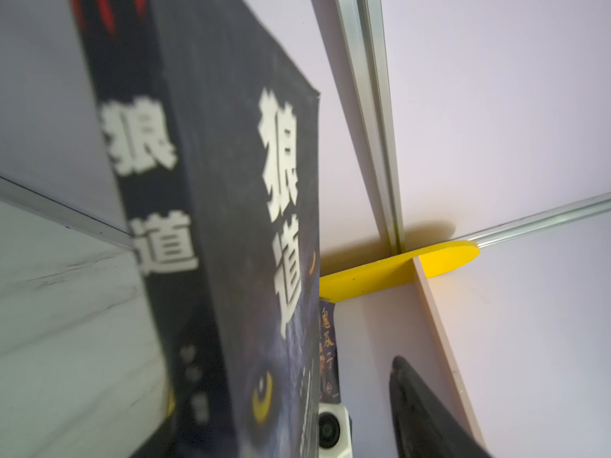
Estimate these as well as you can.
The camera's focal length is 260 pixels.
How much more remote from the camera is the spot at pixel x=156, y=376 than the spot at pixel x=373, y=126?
4.1 in

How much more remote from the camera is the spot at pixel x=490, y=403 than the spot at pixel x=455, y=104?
9.8 in

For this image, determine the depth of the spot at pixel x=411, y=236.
22.7 in

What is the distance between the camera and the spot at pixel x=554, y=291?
22.2 in

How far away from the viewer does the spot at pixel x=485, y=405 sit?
21.3 in

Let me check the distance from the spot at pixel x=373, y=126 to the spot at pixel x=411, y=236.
14.4 in

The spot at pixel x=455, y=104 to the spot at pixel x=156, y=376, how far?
20.2 in

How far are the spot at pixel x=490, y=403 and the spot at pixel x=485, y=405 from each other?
0.4 in

